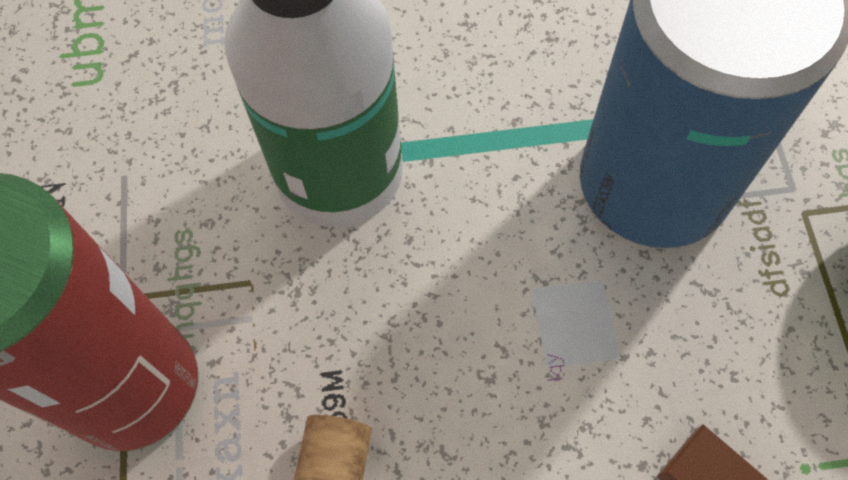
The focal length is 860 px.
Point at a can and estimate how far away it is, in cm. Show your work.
Pixel: (701, 108)
Edge pixels: (605, 80), (785, 135)
Apparent size = sqrt((785 - 605)^2 + (135 - 80)^2) = 188 px
Real size: about 6.3 cm
Distance from the camera = focal length * real size / apparent size = 860 * 6.3 / 188 = 28.8 cm
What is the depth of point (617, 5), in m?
0.411
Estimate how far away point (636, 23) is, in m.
0.264
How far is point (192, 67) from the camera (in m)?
0.401
